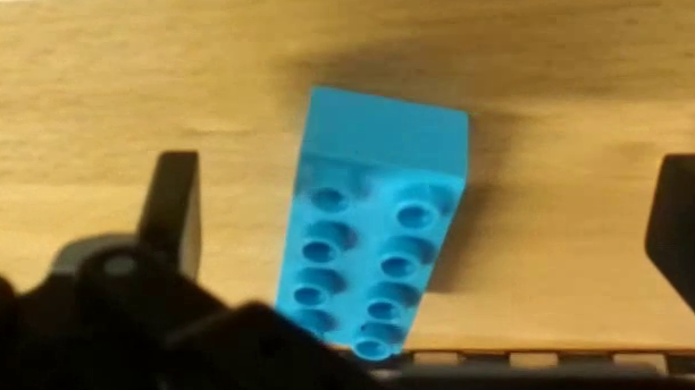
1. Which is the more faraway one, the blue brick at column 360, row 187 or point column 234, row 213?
Point column 234, row 213.
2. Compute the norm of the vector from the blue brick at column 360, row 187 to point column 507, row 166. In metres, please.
0.04 metres.
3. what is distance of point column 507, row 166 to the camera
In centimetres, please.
20 centimetres.
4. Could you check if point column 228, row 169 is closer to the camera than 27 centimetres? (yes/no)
Yes.
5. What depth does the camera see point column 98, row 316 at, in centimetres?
11 centimetres.
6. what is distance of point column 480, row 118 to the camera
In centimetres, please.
19 centimetres.
